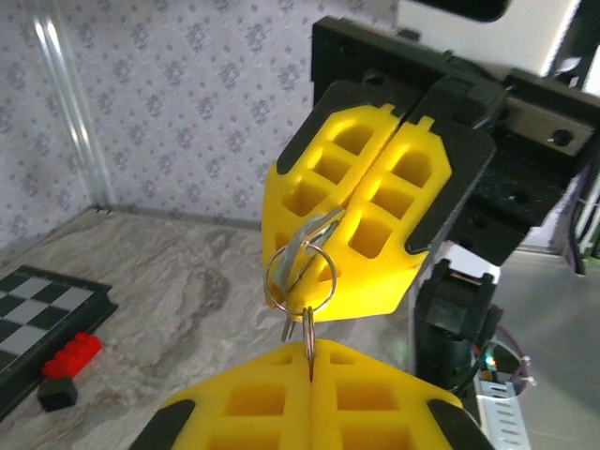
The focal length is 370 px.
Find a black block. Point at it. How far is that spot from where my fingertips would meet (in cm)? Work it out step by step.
Where the fingertips would meet: pixel (309, 364), depth: about 9.3 cm
Black block: pixel (57, 394), depth: about 41.6 cm
Forward = object depth - fingertip depth = 41.6 - 9.3 = 32.3 cm
Right of the fingertips: about -28.4 cm
Down from the fingertips: about 15.8 cm
Distance = sqrt(forward^2 + right^2 + down^2) = sqrt(32.3^2 + (-28.4)^2 + 15.8^2) = 45.8 cm
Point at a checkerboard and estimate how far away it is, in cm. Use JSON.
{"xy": [47, 307], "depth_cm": 51.7}
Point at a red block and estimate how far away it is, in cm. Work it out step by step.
Pixel: (67, 363)
Opposite edges: (63, 348), (82, 369)
Size in pixels = sqrt((82 - 63)^2 + (369 - 348)^2) = 28 px
Actual size: about 3.7 cm
Distance from the camera = focal length * actual size / size in pixels = 370 * 3.7 / 28 = 48.9 cm
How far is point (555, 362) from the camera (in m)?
0.487
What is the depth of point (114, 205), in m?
0.917
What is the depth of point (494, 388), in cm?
45.6
